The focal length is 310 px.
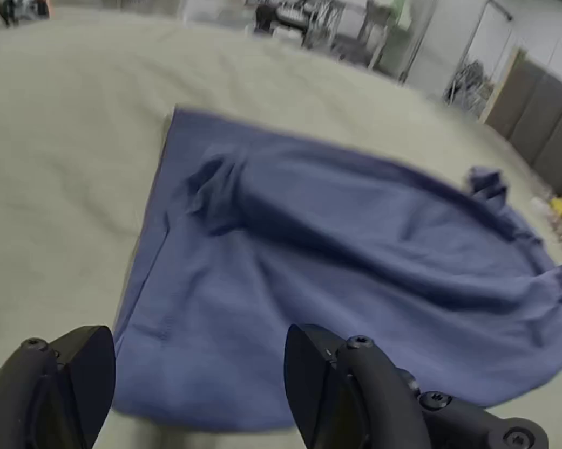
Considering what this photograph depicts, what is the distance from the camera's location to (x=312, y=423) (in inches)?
3.25

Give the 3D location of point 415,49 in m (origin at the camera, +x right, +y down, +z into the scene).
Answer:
(1.674, -1.913, 3.008)

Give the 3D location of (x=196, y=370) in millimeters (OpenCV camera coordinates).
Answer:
(-39, 76, 142)

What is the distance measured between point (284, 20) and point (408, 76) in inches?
64.25

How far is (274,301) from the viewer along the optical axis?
7.26 inches

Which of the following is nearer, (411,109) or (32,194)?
(32,194)

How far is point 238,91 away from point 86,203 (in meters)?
0.305

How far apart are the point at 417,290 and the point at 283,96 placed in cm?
36.0

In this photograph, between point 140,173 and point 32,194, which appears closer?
point 32,194

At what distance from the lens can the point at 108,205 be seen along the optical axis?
19.4 cm

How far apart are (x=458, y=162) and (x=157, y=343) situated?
2.044ft

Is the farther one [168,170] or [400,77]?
[400,77]

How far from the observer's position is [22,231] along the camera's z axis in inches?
5.90

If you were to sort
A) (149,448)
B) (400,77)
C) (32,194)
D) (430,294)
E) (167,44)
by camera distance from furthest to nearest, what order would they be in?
(400,77)
(167,44)
(430,294)
(32,194)
(149,448)

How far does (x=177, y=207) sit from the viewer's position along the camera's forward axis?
21.2cm

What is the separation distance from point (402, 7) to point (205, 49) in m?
3.646

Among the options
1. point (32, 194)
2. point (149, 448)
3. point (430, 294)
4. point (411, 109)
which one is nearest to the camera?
point (149, 448)

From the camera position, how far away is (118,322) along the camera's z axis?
142 mm

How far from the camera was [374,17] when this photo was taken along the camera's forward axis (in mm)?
3194

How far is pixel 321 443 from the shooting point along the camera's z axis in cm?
7.5

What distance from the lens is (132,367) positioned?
129mm

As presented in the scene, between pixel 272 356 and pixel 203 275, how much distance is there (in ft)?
0.207

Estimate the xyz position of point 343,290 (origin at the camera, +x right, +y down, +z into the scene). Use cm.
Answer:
(4.3, 4.4, 20.5)
